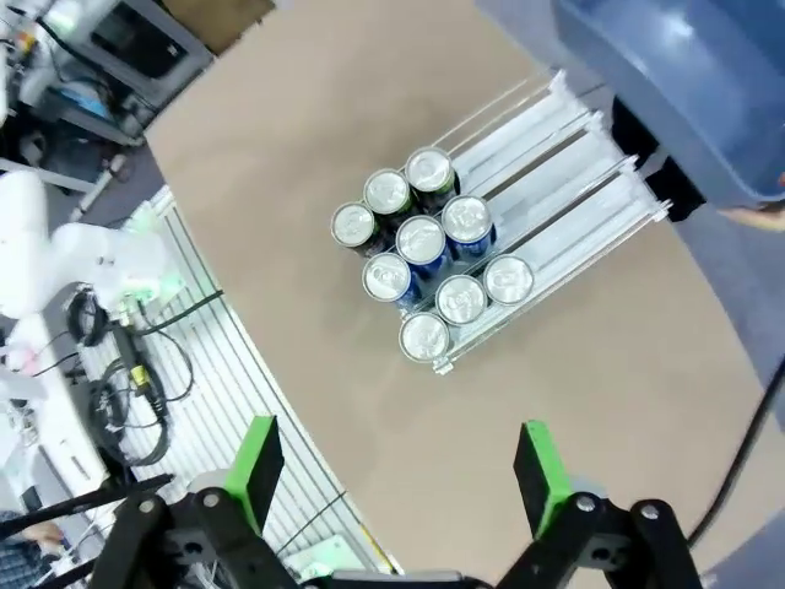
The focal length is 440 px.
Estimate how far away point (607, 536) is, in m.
0.084
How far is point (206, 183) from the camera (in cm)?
68.1
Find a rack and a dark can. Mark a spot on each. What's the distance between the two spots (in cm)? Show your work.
Rack: at (566, 196), depth ~ 54.4 cm
Dark can: at (432, 177), depth ~ 46.6 cm
Offset across the image ~ 18.7 cm
Depth offset = 54.4 - 46.6 = 7.8 cm
Total distance = sqrt(offset across the image**2 + depth offset**2) = sqrt(18.7**2 + 7.8**2) = 20.3 cm
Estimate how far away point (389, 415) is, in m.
0.599
